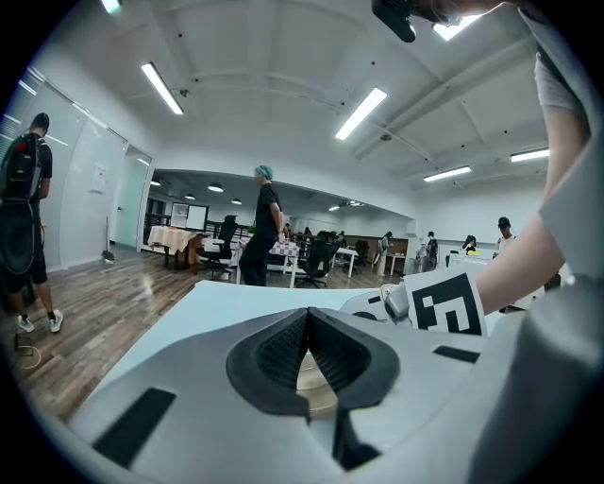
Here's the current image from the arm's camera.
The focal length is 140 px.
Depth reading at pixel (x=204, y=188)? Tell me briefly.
It's roughly 442 centimetres from the lens.

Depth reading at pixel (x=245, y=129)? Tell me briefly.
It's roughly 283 centimetres from the lens.

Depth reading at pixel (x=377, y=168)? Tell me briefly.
It's roughly 378 centimetres from the lens.

